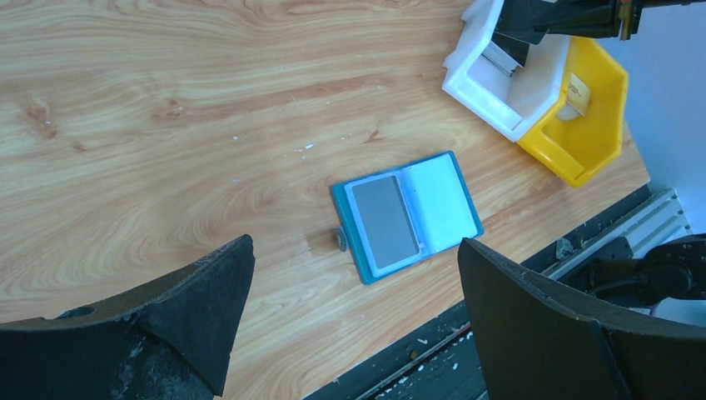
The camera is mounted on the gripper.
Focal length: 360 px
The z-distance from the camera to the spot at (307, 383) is 31.2 cm.
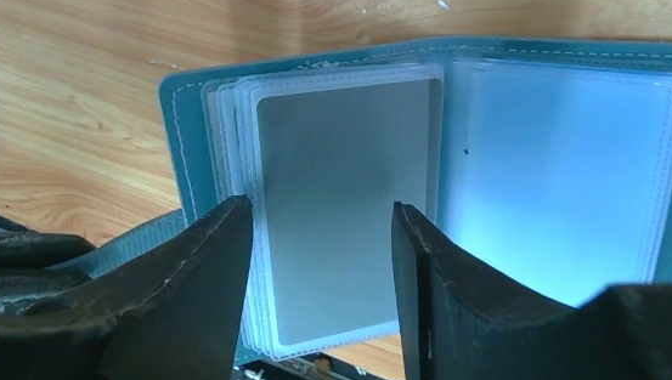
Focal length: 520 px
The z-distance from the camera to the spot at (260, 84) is 13.8 cm.
